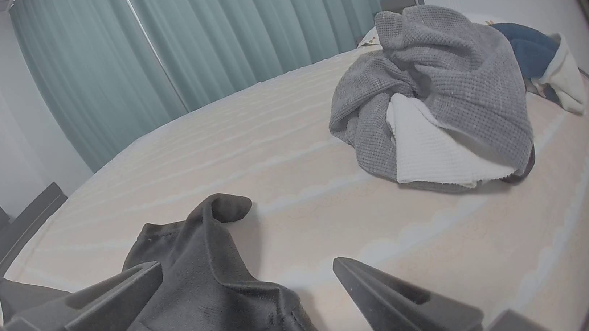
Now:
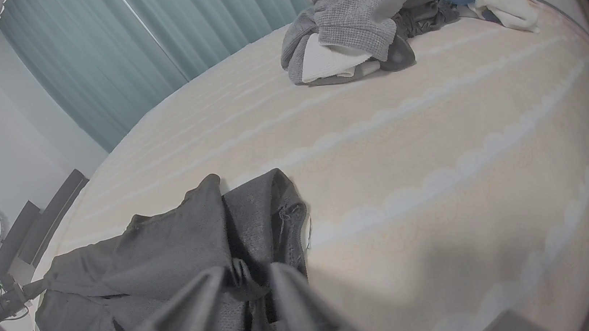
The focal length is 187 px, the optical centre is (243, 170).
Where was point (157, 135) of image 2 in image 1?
[138, 183]
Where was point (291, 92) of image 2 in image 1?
[367, 190]
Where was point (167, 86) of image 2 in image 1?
[165, 114]
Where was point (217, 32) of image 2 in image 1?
[226, 65]
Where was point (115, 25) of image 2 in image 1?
[121, 39]
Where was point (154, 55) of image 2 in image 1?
[156, 79]
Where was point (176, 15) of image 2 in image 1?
[185, 40]
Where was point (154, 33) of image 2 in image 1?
[159, 55]
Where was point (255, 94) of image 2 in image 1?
[292, 172]
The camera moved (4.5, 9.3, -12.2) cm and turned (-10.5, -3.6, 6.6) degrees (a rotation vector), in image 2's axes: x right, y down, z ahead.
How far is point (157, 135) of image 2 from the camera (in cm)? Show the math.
In image 1: (138, 183)
Lens distortion: too large to triangulate
Estimated depth: about 55.8 cm
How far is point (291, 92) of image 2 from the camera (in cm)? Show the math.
In image 1: (367, 190)
Lens distortion: too large to triangulate
Estimated depth: about 25.6 cm
